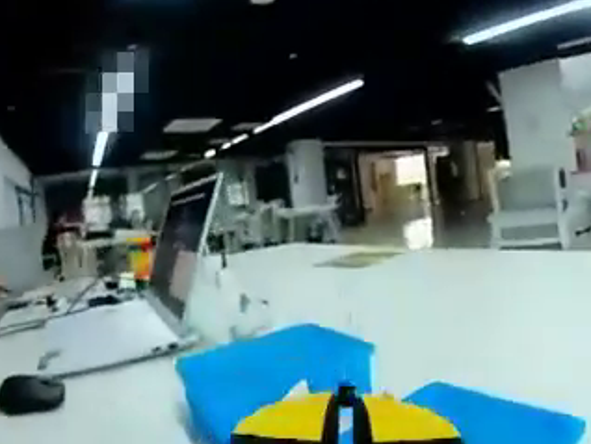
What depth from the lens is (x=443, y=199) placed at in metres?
4.239

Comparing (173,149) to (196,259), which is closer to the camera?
(196,259)

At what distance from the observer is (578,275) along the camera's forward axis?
56.4 cm

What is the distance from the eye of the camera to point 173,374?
17.83 inches

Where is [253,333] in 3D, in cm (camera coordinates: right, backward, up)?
(-6.6, -57.8, -16.9)

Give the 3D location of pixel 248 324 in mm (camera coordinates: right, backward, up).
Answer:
(-73, -576, -153)

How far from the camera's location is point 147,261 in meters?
1.029

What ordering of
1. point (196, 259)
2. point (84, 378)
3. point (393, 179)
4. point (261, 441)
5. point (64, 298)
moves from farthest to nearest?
point (393, 179)
point (64, 298)
point (196, 259)
point (84, 378)
point (261, 441)

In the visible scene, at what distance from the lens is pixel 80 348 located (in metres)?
0.541

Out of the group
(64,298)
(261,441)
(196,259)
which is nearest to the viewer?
(261,441)

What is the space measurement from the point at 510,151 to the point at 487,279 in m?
4.314

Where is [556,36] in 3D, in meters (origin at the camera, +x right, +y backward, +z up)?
(2.907, -3.366, 2.130)

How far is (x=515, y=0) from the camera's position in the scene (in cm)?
268.2

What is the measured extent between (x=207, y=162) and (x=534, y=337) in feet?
17.121

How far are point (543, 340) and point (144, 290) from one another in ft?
2.913

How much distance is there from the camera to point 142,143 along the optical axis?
209.89 inches

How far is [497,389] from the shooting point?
1.002 ft

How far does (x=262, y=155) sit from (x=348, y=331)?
182.17 inches

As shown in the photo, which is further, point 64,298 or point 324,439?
point 64,298

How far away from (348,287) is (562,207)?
1.834 metres

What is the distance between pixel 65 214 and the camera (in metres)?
5.214

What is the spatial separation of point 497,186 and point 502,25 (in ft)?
6.383
